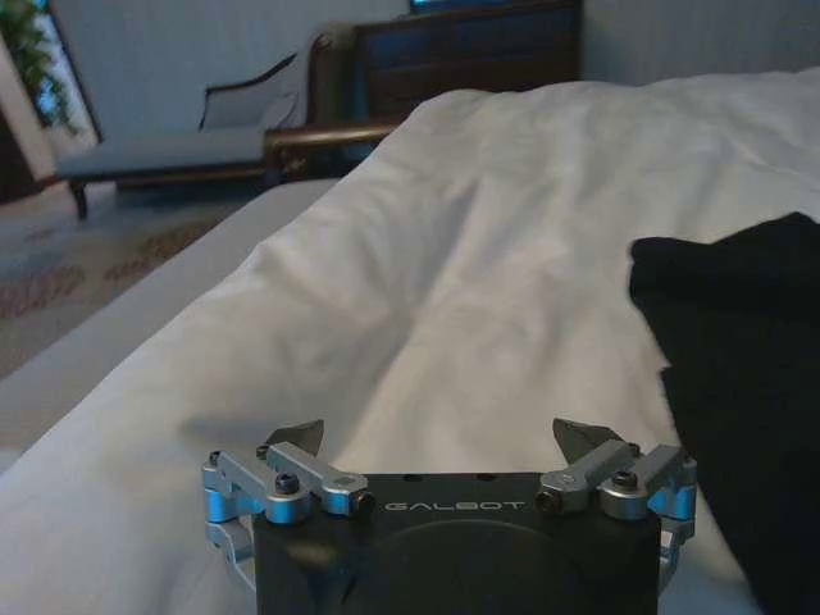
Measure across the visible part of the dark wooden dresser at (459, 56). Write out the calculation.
Real span ≈ 111.3 cm
Endpoints: (364, 72), (580, 36)
Span in the image = √((580 - 364)² + (72 - 36)²) = 219 px
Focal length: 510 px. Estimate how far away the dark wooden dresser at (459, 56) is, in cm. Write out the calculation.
Distance from the camera = focal length · real span / span in the image = 510 · 111.3 / 219 = 259.2 cm
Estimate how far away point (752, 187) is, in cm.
44.6
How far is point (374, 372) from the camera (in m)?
0.293
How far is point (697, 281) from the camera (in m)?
0.284
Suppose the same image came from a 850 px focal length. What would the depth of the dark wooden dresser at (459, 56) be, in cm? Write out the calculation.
Distance from the camera = focal length · real span / span in the image = 850 · 111.3 / 219 = 432.0 cm
